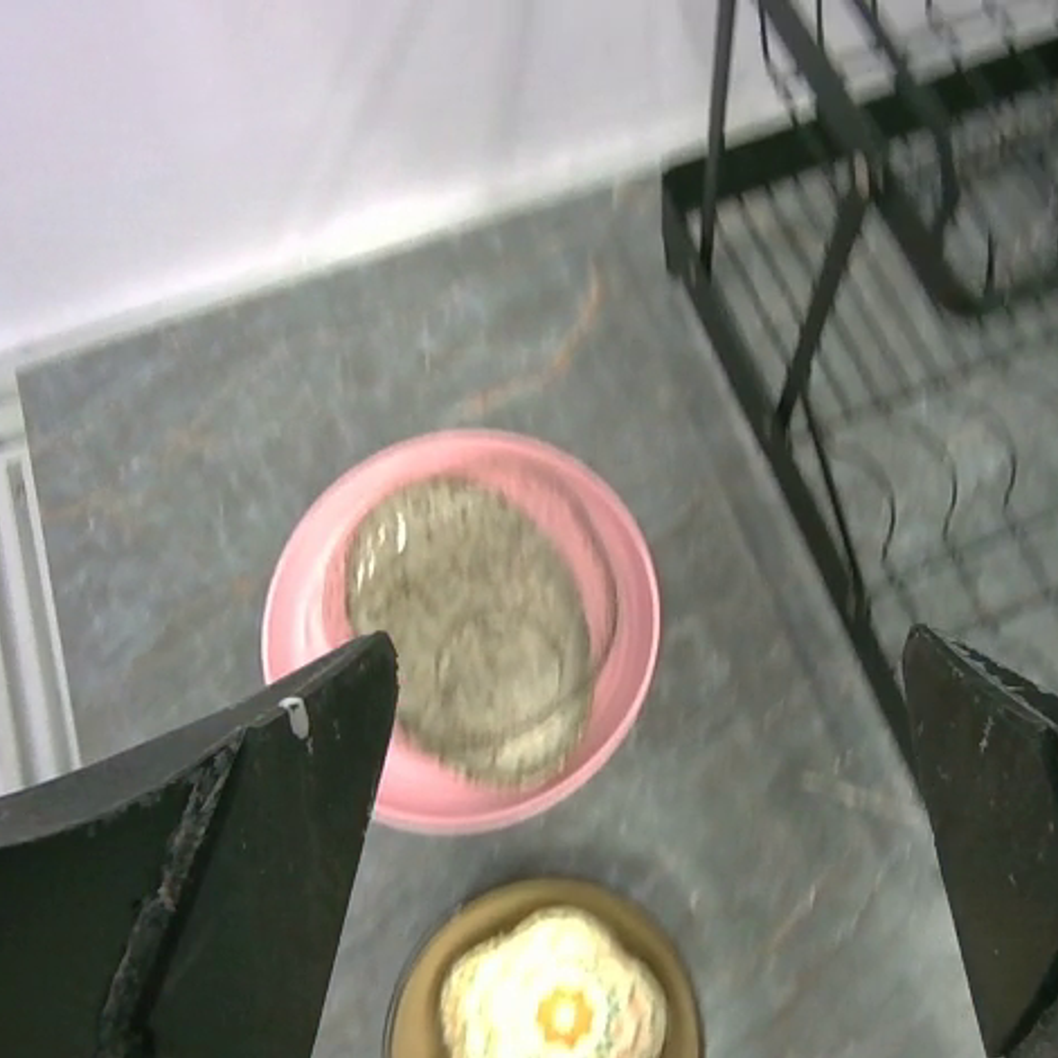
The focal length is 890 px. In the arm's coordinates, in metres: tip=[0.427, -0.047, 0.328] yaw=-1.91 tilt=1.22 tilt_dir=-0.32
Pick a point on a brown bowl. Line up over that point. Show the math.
Brown bowl: pixel (413, 1023)
Spot straight below the gripper: (678, 786)
Error right in the image ≈ -0.110 m
Error up in the image ≈ -0.099 m
Image right, in the arm's axes = (cos(yaw), sin(yaw)) = (cos(-1.91), sin(-1.91)) = (-0.333, -0.943)
Image up, in the arm's axes = (-sin(yaw), cos(yaw)) = (0.943, -0.333)
Move = error right · image right + error up · image up = -0.110 · (-0.333, -0.943) + (-0.099) · (0.943, -0.333) = (-0.057, 0.137) m
Goal = tip + move = (0.427, -0.047) + (-0.057, 0.137) = (0.370, 0.090) m
Distance to move = √((-0.057)² + 0.137²) = 0.148 m
Lined up to begin with (within 0.02 m)? 0.148 ≥ 0.02, so no
